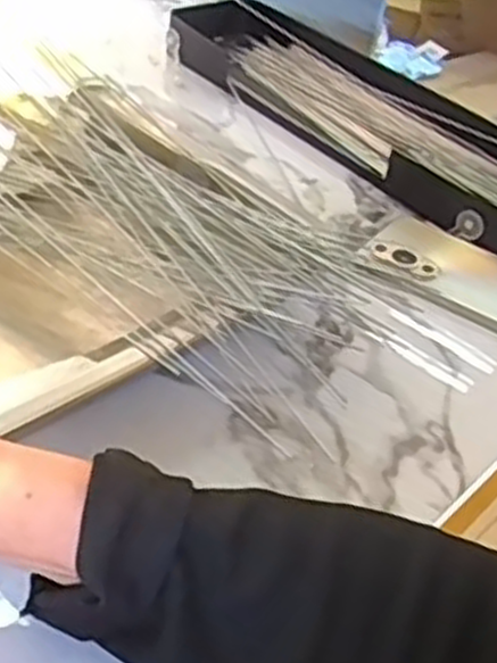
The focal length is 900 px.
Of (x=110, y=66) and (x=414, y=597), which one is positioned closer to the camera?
(x=414, y=597)

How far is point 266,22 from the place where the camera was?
0.836m

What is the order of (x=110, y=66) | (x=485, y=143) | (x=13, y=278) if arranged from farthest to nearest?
(x=110, y=66) > (x=485, y=143) > (x=13, y=278)

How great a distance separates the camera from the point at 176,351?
0.433 m

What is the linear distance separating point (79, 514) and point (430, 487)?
0.204 meters

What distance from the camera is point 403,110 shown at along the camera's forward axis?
765 mm

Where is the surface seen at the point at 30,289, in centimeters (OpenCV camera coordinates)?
(-13.1, -2.5, 53.8)

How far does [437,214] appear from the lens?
0.652m

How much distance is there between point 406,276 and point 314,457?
0.171 m

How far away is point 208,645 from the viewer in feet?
1.077

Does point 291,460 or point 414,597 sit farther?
point 291,460

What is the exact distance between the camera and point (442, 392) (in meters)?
0.503

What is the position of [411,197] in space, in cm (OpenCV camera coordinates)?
(12.0, -10.0, 66.9)

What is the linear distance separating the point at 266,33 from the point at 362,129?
0.507 ft

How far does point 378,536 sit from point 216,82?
541mm

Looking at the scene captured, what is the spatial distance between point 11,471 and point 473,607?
0.179 m

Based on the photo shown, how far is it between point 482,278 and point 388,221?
0.084 m

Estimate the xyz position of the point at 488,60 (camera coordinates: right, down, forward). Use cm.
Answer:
(61.9, -70.0, 233.6)

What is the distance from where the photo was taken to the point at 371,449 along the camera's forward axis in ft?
1.535

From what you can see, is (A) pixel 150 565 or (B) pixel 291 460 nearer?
(A) pixel 150 565

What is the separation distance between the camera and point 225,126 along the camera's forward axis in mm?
738

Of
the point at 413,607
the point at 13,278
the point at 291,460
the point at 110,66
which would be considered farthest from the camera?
the point at 110,66

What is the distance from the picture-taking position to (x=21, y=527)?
1.026ft
